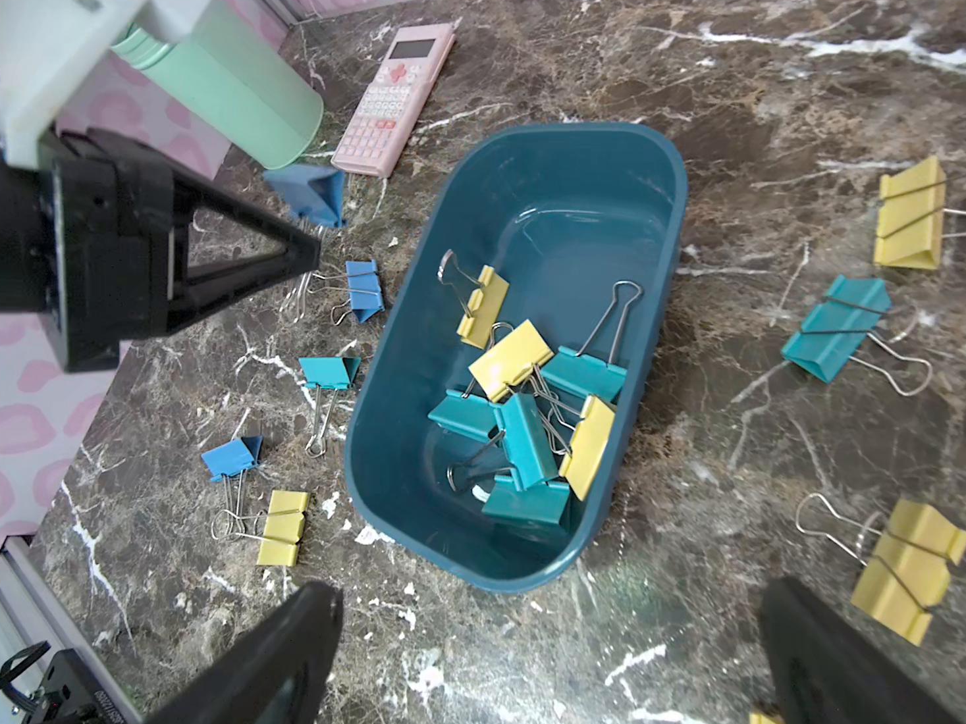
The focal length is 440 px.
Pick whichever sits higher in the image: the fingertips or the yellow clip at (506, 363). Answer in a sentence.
The yellow clip at (506, 363) is higher in the image.
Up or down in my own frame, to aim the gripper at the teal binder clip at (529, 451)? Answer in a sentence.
Go down.
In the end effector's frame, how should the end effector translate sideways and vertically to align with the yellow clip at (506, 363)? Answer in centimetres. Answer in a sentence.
Shift 2.6 cm left and 4.8 cm down.
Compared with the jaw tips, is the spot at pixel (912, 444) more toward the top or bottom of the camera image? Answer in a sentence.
The spot at pixel (912, 444) is nearer the top of the camera image than the jaw tips.
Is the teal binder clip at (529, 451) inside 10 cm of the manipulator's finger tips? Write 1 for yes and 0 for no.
0
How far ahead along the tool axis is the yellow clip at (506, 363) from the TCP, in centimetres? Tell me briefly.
About 19.7 cm.
